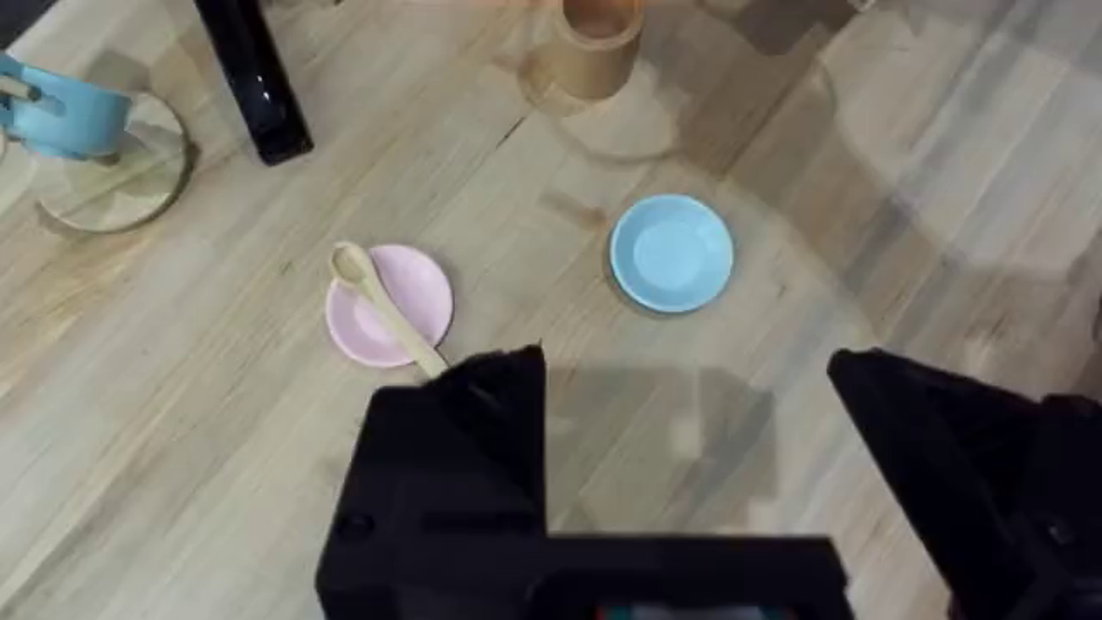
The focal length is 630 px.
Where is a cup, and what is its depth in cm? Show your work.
Pixel: (66, 126)
Opposite edges: (41, 153), (66, 78)
Size in pixels = sqrt((66 - 41)**2 + (153 - 78)**2) = 79 px
True size ~ 4.1 cm
Distance = focal length * true size / size in pixels = 630 * 4.1 / 79 = 32.7 cm
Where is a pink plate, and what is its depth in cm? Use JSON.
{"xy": [415, 281], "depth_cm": 40.3}
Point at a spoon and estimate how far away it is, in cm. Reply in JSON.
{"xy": [350, 260], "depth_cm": 39.6}
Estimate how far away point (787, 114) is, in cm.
43.7
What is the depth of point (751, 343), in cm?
40.6
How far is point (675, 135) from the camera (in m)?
0.433
